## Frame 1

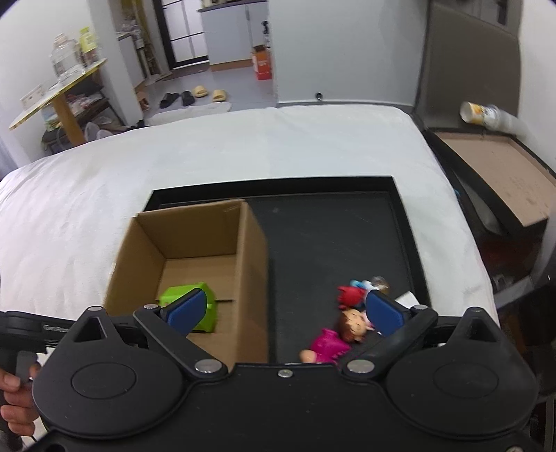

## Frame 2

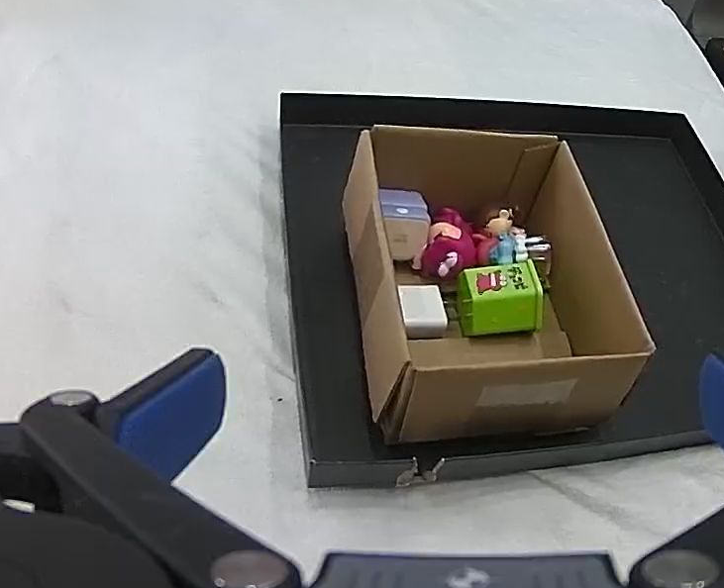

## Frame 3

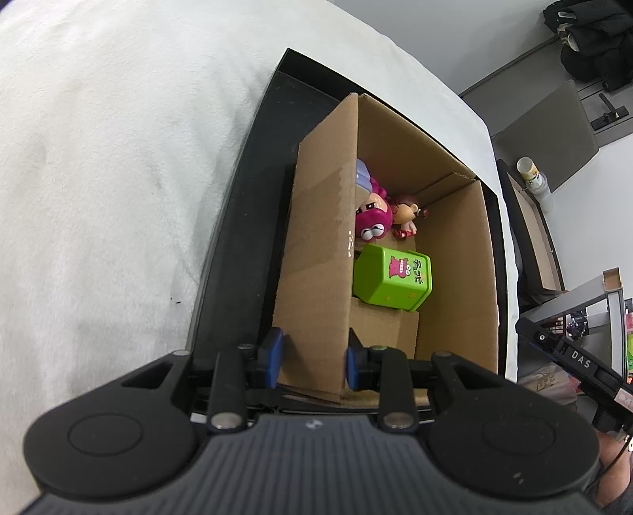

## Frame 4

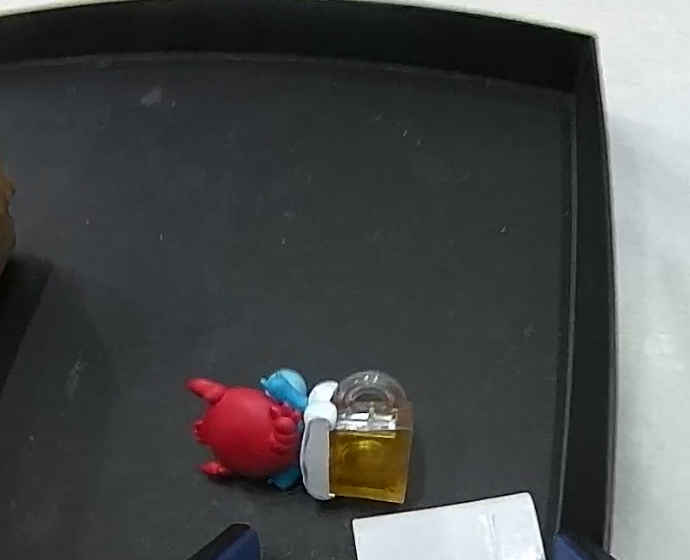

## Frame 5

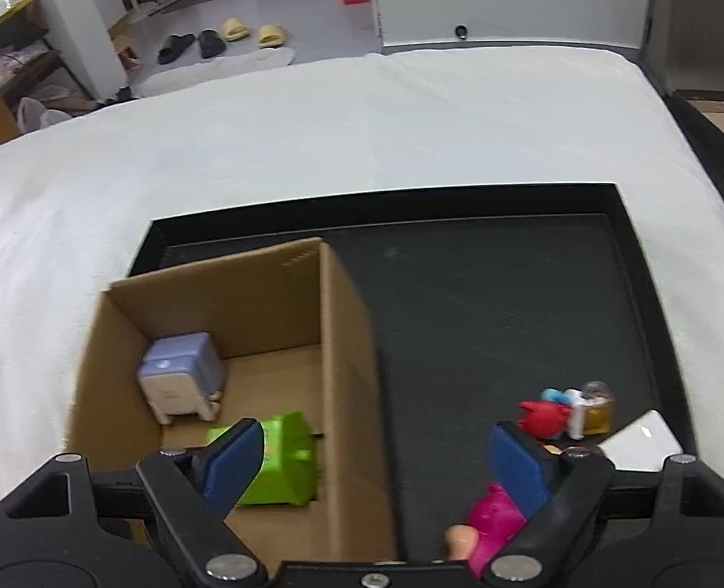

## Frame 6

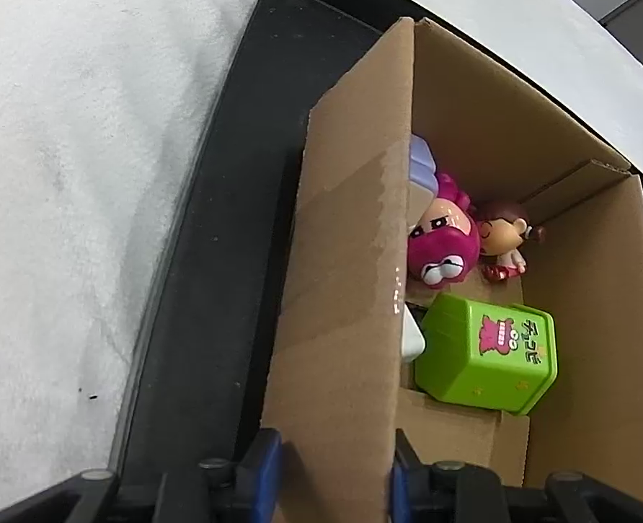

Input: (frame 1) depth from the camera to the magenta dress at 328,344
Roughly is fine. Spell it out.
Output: Twenty-five centimetres.
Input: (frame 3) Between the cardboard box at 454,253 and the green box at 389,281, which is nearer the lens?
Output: The green box.
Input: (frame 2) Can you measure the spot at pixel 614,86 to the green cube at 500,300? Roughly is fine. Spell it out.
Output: Forty-one centimetres.
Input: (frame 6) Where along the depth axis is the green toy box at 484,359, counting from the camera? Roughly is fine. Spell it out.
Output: Twenty-one centimetres.
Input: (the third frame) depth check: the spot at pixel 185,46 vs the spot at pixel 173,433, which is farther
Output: The spot at pixel 185,46.
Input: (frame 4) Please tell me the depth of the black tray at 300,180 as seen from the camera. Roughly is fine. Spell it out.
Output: Twenty-four centimetres.
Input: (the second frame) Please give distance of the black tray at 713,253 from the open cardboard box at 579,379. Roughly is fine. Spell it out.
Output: Twenty-nine centimetres.
